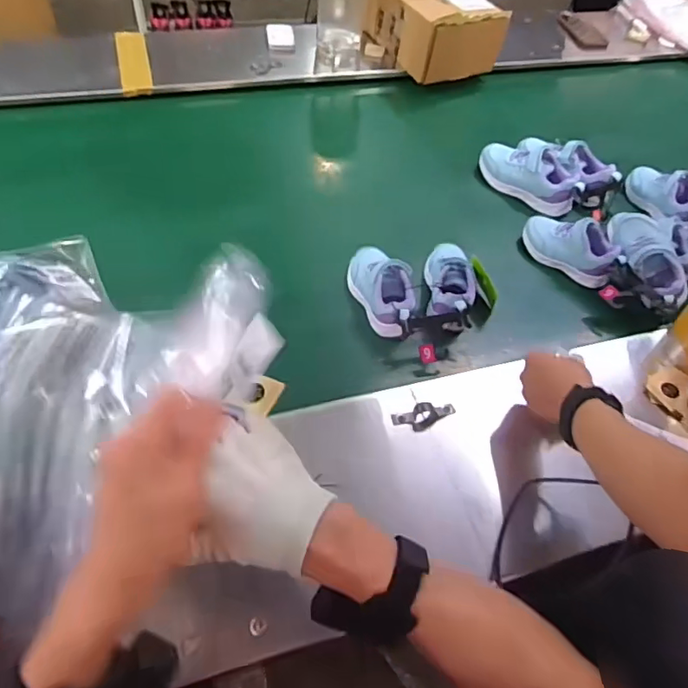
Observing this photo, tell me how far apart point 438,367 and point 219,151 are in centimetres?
80.5

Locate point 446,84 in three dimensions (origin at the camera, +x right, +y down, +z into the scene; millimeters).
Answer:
(229, -578, 1185)

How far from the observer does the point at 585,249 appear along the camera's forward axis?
0.809 meters

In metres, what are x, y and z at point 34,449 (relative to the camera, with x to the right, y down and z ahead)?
(-0.260, 0.088, 0.446)

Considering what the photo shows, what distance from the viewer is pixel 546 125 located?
1.101 meters

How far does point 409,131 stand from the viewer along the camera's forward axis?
108.5 centimetres

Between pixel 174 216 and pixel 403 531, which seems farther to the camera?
pixel 174 216

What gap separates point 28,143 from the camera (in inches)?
45.69

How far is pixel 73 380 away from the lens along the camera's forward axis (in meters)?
0.435

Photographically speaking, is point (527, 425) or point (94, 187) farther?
point (94, 187)

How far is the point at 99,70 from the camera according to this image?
1.065 m

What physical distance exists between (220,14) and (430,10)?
5.023 feet

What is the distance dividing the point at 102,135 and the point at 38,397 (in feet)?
3.105

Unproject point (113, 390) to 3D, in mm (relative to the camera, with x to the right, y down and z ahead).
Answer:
(-179, 36, 413)

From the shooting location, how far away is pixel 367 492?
23.76 inches

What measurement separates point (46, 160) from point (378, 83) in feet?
2.517

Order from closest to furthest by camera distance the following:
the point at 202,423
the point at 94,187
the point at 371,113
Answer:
the point at 202,423
the point at 371,113
the point at 94,187

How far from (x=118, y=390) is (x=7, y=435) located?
150mm

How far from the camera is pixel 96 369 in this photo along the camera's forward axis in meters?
0.433

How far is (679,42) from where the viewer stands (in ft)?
4.516

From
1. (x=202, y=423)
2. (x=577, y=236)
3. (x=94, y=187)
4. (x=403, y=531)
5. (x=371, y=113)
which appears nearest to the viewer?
(x=202, y=423)

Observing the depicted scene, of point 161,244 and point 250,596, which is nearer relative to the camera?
point 250,596

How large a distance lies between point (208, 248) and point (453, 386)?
2.764 ft
